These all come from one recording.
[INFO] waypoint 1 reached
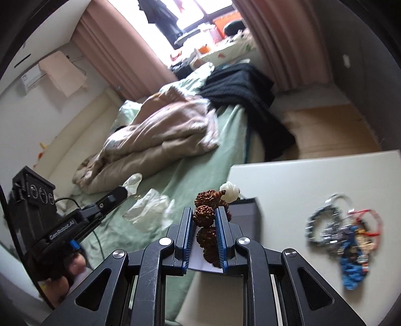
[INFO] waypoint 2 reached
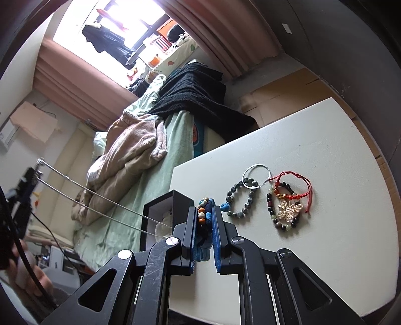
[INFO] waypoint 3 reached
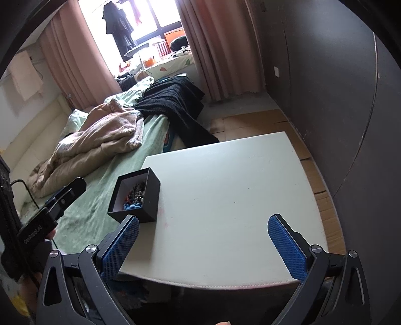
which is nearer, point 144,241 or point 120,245 It looks like point 120,245 is nearer.
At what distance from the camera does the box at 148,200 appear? 30.4 centimeters or so.
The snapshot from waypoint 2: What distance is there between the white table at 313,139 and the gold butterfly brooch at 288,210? roughly 12.4 centimeters
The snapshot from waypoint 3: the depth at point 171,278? It's 22.0 centimeters away.
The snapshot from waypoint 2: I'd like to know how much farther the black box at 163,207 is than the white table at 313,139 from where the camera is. The gap is 13.4 centimeters.
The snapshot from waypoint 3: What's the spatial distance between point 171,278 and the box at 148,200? About 16.4 centimeters, straight-line.
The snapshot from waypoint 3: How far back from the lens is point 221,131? I'd estimate 123.0 centimeters.
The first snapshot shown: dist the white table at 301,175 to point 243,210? Approximately 14.0 centimeters.
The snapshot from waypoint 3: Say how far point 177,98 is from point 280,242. They're about 98.3 centimeters apart.
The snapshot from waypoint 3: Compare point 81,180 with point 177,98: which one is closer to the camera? Point 81,180, by the look of it.
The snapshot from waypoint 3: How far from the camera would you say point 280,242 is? About 8.4 centimeters.
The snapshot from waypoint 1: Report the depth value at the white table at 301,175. About 24.9 centimeters from the camera.
